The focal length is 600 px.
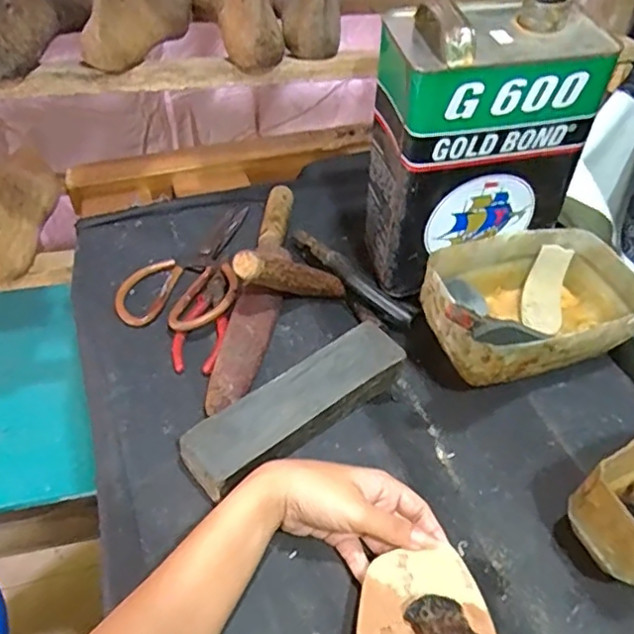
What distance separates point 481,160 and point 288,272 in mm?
189

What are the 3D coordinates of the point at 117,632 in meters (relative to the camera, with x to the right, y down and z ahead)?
(-0.111, 0.176, 0.331)

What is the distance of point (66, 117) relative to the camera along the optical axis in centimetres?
96.5

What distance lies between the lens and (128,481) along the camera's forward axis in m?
0.45

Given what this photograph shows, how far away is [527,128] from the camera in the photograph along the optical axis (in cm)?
47.3

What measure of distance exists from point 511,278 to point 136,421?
1.236ft

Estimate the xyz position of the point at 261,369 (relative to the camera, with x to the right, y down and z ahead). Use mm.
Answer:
(-49, 46, 525)

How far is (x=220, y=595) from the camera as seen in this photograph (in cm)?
35.9

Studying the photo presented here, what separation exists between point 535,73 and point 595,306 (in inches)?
9.53

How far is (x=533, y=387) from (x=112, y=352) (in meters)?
0.37

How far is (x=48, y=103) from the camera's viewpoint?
0.92 m

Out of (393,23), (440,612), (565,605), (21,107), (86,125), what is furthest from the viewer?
(86,125)

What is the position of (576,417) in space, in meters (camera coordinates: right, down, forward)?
(0.220, 0.085, 0.508)

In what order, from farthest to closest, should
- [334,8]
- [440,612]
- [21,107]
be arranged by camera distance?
[21,107] > [334,8] > [440,612]

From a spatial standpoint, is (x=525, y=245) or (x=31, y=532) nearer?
(x=525, y=245)

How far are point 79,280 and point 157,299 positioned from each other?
9.1 centimetres

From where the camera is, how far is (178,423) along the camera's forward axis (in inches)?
18.91

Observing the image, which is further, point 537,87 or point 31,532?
point 31,532

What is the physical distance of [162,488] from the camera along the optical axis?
446 millimetres

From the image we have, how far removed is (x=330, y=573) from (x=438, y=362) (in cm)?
22.9

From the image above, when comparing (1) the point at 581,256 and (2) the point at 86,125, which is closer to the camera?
(1) the point at 581,256

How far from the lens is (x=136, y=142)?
3.428ft

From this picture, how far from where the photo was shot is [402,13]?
0.49 meters
